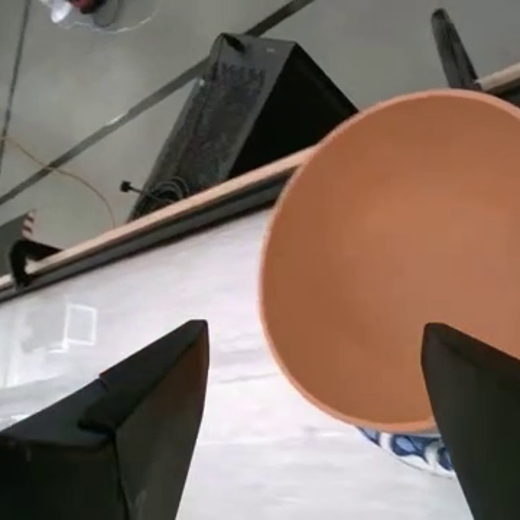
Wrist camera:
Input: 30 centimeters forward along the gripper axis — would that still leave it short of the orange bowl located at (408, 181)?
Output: No.
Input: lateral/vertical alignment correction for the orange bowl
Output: 5.8 centimeters to the right; 1.0 centimeters up.
